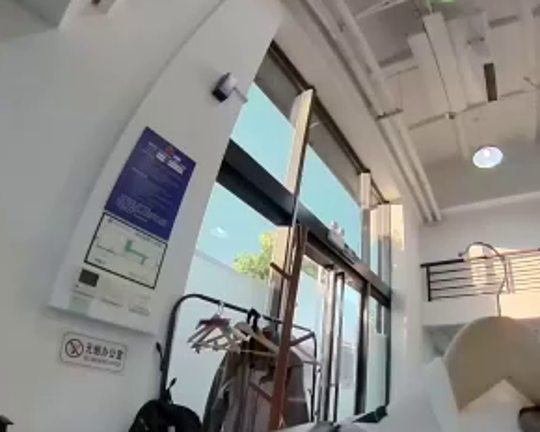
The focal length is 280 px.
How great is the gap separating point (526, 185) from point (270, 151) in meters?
5.47

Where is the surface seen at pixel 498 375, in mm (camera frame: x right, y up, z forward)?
(155, -104, 130)

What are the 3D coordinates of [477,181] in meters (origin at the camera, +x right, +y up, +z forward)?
(4.418, 0.982, 5.184)

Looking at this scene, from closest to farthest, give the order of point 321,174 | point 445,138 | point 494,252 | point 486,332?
1. point 486,332
2. point 321,174
3. point 494,252
4. point 445,138

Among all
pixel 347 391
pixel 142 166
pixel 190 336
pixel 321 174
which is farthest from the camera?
pixel 321 174

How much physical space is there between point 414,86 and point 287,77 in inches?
89.70

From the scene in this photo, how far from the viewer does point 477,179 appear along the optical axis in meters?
5.21

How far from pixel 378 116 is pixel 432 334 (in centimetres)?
423.7

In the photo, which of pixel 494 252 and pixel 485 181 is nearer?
pixel 494 252

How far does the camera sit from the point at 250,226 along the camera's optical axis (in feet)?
7.39

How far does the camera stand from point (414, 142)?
17.253 feet

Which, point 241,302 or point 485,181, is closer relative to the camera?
point 241,302

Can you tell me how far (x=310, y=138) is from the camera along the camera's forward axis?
3555 mm

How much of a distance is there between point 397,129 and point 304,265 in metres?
2.85

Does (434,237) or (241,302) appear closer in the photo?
(241,302)

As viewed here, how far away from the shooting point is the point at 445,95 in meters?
3.94

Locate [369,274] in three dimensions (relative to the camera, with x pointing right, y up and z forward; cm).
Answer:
(136.6, -78.5, 364.9)

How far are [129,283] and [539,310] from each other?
5986 mm

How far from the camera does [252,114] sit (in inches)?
106.21

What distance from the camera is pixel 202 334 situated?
52.03 inches

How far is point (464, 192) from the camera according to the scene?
526.3cm

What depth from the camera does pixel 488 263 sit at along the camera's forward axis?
4.42m

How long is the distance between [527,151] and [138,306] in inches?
291.58
